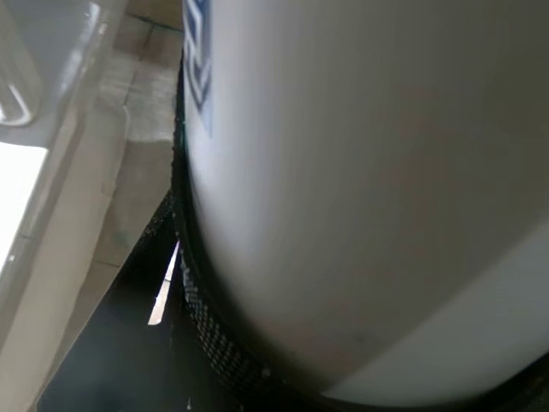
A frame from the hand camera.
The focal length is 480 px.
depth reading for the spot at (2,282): 24.8 cm
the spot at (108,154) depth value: 64.7 cm
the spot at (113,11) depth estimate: 30.0 cm
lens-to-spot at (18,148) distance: 25.5 cm
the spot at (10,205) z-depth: 25.1 cm
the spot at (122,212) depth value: 66.8 cm
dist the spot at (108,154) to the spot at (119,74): 14.7 cm
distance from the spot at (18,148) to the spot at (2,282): 7.2 cm
